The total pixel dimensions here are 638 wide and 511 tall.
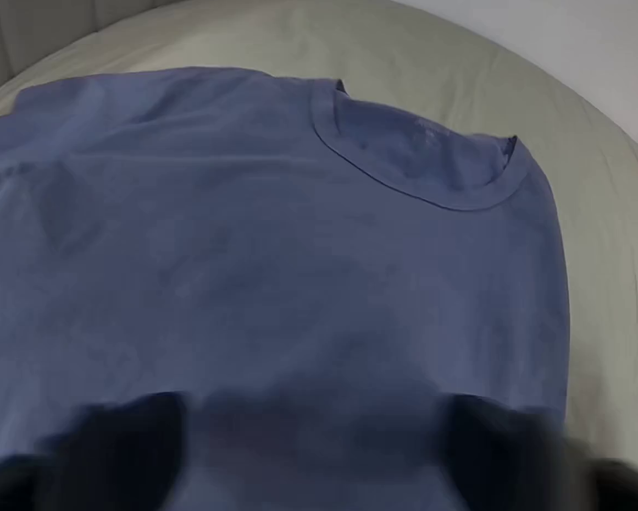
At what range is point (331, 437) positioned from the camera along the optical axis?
120mm

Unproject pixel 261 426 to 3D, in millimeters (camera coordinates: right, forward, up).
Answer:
(-24, 118, -72)

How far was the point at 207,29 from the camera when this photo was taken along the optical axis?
34.1 centimetres

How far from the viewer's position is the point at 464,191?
212 millimetres

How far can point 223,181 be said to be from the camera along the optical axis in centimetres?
18.5

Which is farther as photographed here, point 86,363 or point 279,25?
point 279,25

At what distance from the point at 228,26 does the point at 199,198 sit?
0.345m

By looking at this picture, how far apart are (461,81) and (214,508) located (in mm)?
508

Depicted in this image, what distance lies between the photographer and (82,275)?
136 millimetres

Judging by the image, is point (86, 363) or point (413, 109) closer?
point (86, 363)

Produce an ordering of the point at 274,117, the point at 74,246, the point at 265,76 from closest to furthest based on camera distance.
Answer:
the point at 74,246 → the point at 274,117 → the point at 265,76

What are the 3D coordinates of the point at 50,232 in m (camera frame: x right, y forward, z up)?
(-0.163, 0.144, 0.014)

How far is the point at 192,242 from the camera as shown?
6.25 inches

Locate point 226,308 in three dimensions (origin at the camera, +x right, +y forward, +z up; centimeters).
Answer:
(-4.4, 14.4, -2.5)

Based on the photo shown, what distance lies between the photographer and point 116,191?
16.9 centimetres

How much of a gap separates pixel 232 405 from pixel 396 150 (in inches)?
7.82

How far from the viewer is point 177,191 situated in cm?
17.5

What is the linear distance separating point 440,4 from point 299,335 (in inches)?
38.55

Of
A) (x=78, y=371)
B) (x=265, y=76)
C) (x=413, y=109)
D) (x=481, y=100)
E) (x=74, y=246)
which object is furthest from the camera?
(x=481, y=100)

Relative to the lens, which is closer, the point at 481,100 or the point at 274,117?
the point at 274,117

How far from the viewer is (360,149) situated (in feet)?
0.724

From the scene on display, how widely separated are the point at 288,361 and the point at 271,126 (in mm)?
168

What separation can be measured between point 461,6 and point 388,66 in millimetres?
643
